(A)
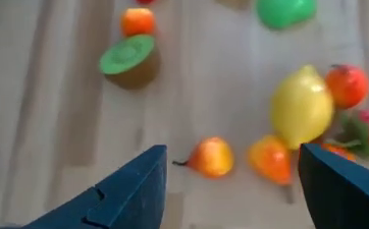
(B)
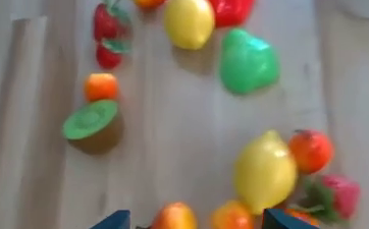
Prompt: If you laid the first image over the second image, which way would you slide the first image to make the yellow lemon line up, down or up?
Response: down

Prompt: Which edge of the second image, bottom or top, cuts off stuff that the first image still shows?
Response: bottom

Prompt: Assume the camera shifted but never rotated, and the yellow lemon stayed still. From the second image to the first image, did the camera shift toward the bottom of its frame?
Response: yes

